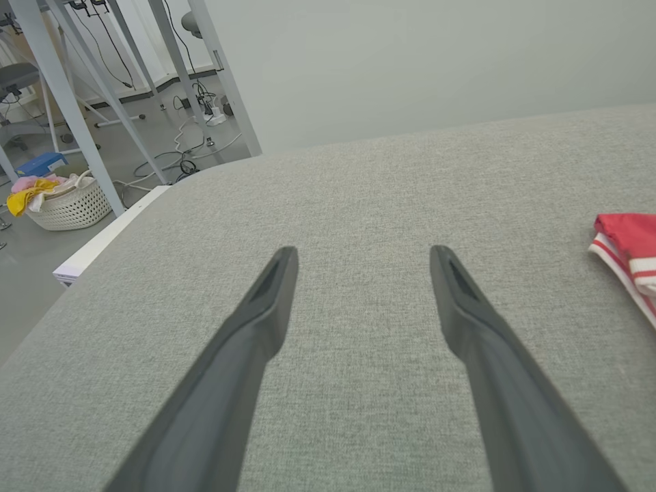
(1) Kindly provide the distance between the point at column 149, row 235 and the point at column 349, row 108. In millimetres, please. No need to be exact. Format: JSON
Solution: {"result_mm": 432}
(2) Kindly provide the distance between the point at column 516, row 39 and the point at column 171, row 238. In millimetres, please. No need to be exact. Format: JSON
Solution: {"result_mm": 580}
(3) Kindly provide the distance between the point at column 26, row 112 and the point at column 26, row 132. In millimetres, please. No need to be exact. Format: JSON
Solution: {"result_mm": 258}
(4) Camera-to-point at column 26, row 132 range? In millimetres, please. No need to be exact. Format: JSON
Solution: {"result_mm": 2215}
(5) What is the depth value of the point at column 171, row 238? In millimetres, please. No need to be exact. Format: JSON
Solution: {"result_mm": 338}
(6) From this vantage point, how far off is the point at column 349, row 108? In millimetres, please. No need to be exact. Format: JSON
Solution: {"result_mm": 625}
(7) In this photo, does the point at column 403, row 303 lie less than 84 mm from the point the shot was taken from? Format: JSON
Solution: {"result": false}
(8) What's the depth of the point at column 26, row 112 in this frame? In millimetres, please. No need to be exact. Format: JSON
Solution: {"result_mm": 2340}
